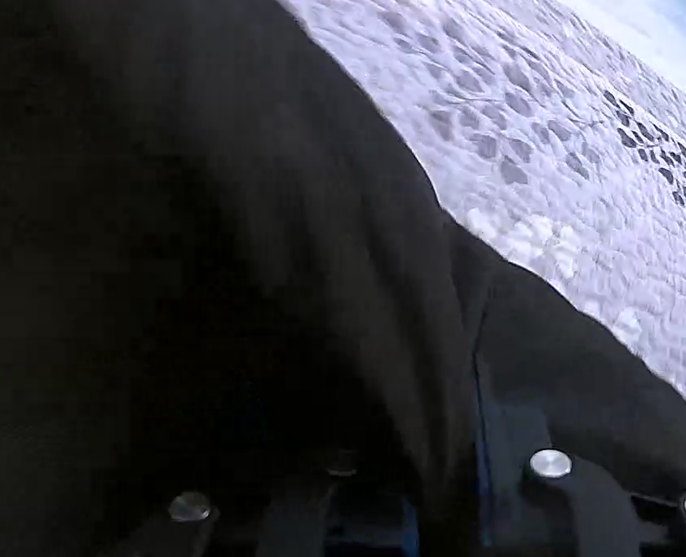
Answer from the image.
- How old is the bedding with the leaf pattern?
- The photo can't show how old it is.
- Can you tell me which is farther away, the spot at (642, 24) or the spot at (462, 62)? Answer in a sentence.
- The farther one is the spot at (642, 24).
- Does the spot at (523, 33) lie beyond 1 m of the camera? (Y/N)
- N
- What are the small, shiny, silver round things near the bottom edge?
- Metal screw or rivet heads, likely on the gripper
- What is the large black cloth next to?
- A pale, textured cover with a leaf pattern
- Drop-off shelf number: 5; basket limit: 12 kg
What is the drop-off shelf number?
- 5
